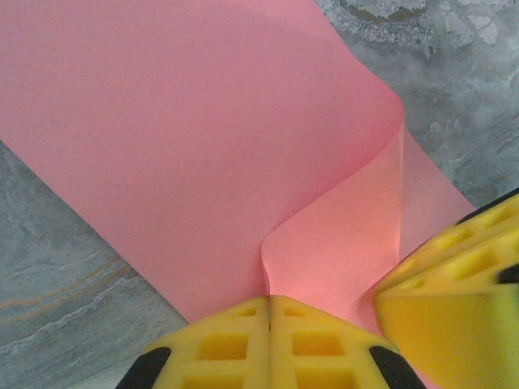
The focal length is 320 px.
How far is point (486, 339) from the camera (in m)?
0.061
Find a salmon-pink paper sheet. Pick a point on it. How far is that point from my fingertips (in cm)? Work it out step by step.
Where the fingertips would meet: at (268, 314), depth ≈ 9.3 cm
Salmon-pink paper sheet: at (204, 129), depth ≈ 9.2 cm
Forward = object depth - fingertip depth = 9.2 - 9.3 = -0.1 cm
Right of the fingertips ≈ -1.8 cm
Down from the fingertips ≈ -5.4 cm
Distance = √(forward² + right² + down²) = √((-0.1)² + (-1.8)² + (-5.4)²) = 5.7 cm
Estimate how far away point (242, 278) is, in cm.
9.3
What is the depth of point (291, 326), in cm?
7.1
